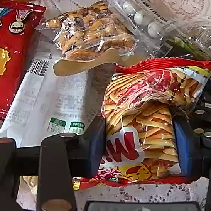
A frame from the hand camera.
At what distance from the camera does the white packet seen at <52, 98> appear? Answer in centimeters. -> Roughly 21.8 cm from the viewpoint.
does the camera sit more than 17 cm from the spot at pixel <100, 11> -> Yes.
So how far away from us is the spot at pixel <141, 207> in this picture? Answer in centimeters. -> About 6.8 cm from the camera.
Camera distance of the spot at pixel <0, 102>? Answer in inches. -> I'd say 8.7 in.
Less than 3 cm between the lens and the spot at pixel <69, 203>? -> No.
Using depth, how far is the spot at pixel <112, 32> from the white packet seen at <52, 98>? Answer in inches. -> roughly 2.9 in
